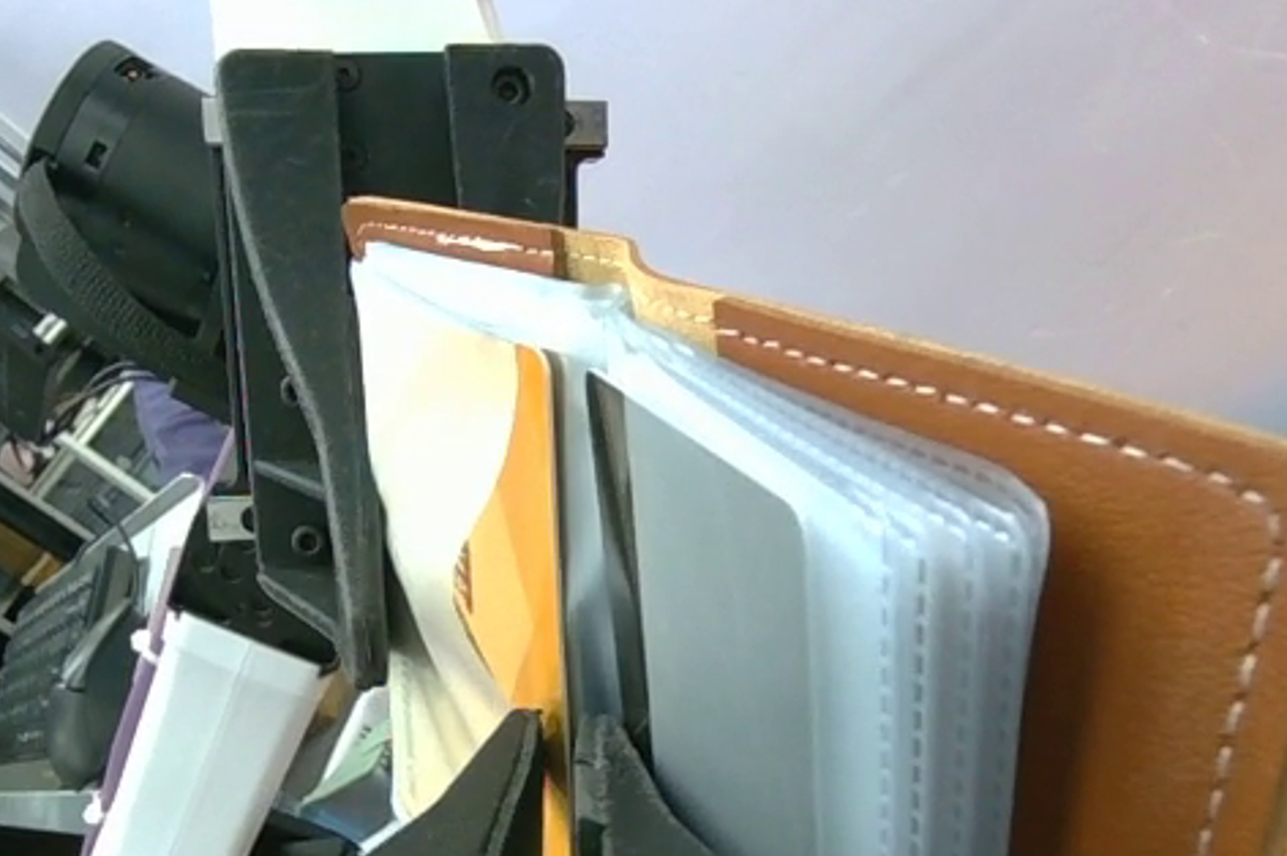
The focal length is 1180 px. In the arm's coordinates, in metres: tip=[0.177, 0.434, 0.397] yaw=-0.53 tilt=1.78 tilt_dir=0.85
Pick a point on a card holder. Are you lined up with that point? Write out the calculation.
Card holder: pixel (1214, 524)
Spot straight below the gripper: below the image
Gap right in the image ≈ 0.073 m
Gap up in the image ≈ -0.052 m, after correcting for the viewing angle (in raw pixels, the point is above the landing spot)
Image right, in the arm's axes = (cos(yaw), sin(yaw)) = (cos(-0.53), sin(-0.53)) = (0.863, -0.506)
Image up, in the arm's axes = (-sin(yaw), cos(yaw)) = (0.506, 0.863)
Move = gap right × image right + gap up × image up = 0.073 × (0.863, -0.506) + (-0.052) × (0.506, 0.863) = (0.037, -0.082) m
New position = tip + move = (0.177, 0.434) + (0.037, -0.082) = (0.214, 0.352) m
Length of the move = √(0.037² + (-0.082)²) = 0.090 m
Lined up (within 0.02 m)? 0.090 ≥ 0.02, so no
